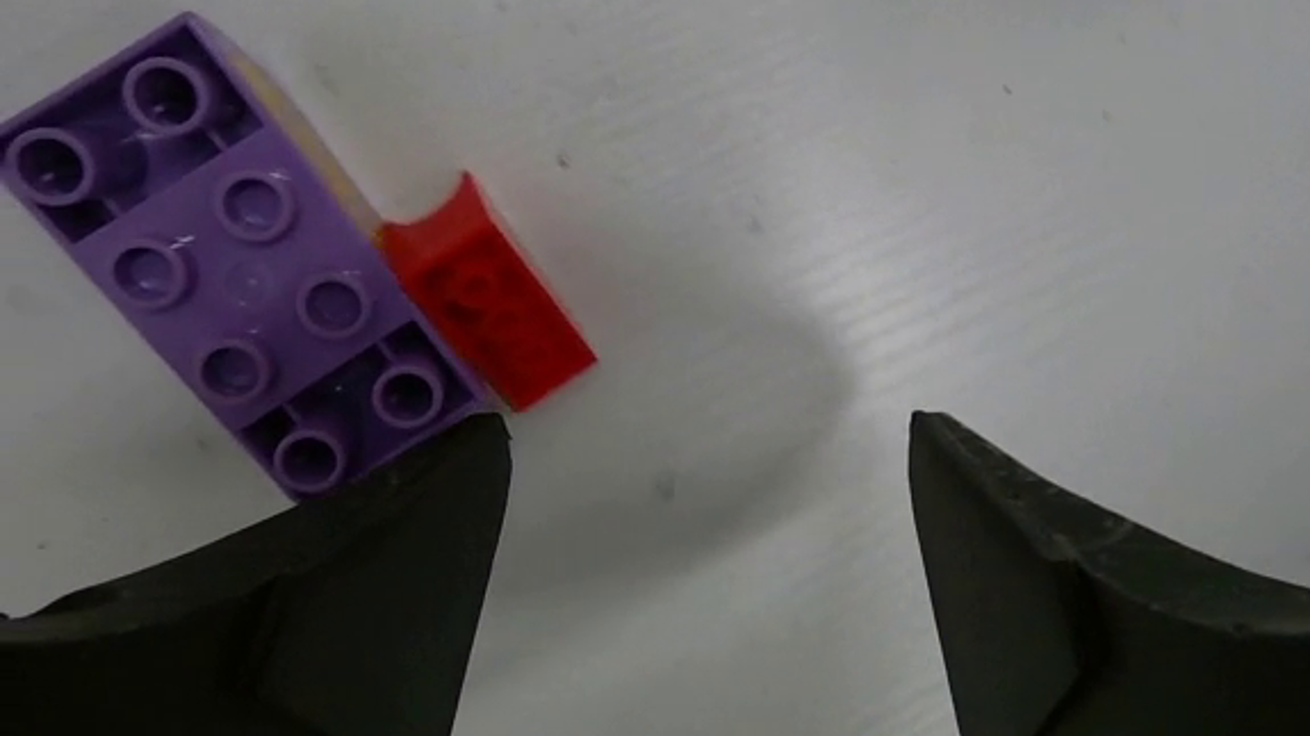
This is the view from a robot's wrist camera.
1. If the purple brick at pixel (153, 167) were pushed toward the right edge of the photo, would it get horizontally farther from the red lego at pixel (452, 258)?
no
2. If you stood in front of the camera looking at it, would the purple brick at pixel (153, 167) be on your left?
no
3. To get the red lego at pixel (452, 258) out of the picture by the longest sideways route, do I slide it right or left?
right
